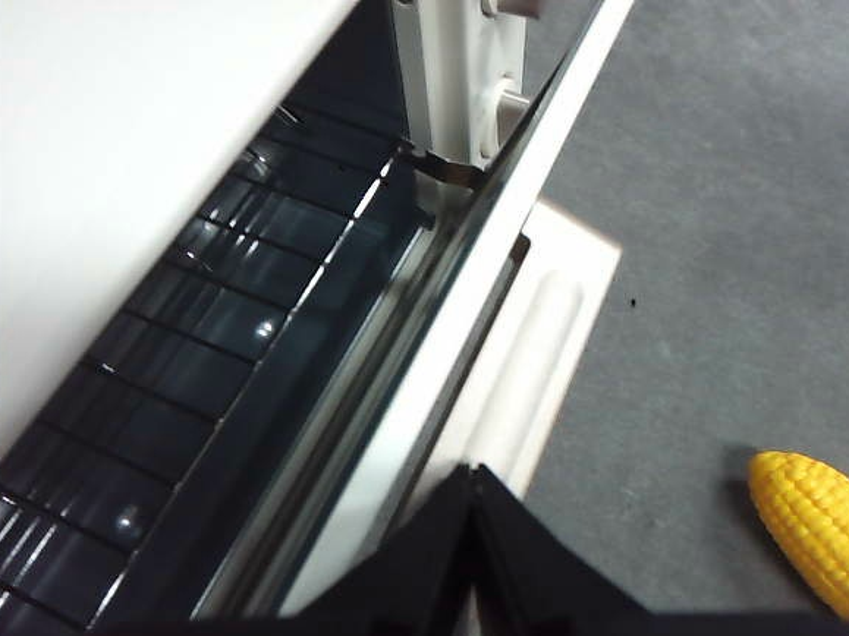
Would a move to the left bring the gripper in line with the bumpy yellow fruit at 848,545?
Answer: no
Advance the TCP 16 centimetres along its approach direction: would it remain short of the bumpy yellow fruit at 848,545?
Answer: no
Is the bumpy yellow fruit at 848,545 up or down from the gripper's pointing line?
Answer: down
